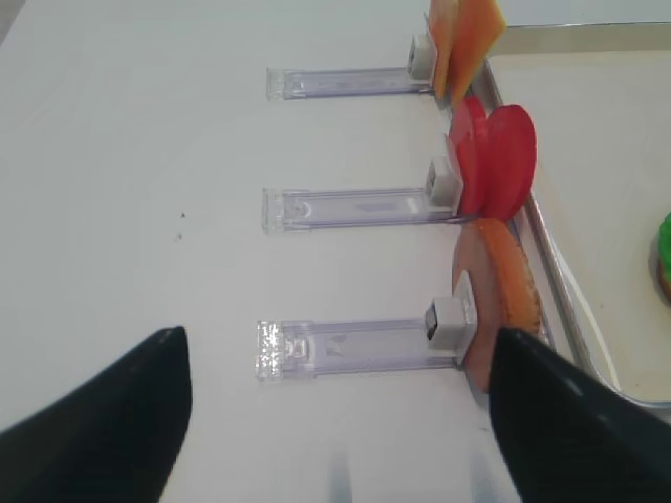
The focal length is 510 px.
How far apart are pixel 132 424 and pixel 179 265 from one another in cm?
28.8

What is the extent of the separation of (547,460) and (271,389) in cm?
24.4

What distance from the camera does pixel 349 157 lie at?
42.9 cm

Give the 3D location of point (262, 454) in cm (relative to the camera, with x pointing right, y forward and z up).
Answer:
(-4.2, 29.4, -12.8)

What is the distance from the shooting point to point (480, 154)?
1.090 ft

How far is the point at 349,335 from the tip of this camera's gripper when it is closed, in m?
0.22

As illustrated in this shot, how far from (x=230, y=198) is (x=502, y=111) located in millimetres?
210

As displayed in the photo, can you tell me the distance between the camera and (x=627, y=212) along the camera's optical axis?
388mm

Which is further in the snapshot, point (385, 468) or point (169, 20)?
point (169, 20)

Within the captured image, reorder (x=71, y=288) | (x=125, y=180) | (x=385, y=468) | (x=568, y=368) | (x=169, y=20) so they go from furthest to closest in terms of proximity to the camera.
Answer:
(x=169, y=20) → (x=125, y=180) → (x=71, y=288) → (x=385, y=468) → (x=568, y=368)

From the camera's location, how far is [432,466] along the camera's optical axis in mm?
289

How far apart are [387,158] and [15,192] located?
29.8cm

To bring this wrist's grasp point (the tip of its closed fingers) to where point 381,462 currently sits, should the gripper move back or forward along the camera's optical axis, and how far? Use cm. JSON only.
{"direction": "forward", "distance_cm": 17.0}

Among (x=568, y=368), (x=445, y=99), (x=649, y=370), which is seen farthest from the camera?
(x=445, y=99)

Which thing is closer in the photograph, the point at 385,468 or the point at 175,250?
the point at 385,468

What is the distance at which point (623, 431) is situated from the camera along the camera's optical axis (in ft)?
0.24

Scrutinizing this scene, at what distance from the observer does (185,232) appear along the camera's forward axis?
1.262ft

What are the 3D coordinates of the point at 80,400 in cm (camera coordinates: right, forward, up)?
(-4.2, 8.5, -2.8)

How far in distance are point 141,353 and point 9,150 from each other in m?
0.42

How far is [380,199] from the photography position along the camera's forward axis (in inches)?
15.84

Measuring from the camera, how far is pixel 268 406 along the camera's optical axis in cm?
30.9

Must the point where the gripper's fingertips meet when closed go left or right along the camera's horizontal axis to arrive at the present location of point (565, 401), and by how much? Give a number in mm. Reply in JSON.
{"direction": "right", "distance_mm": 36}

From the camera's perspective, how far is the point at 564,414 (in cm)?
8.5

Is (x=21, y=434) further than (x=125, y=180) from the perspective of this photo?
No

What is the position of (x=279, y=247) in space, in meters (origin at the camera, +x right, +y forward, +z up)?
(-0.042, 0.376, -0.014)

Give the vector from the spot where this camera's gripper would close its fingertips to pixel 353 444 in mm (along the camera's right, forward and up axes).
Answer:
(9, 175, -96)

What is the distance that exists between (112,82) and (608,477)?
51.3 cm
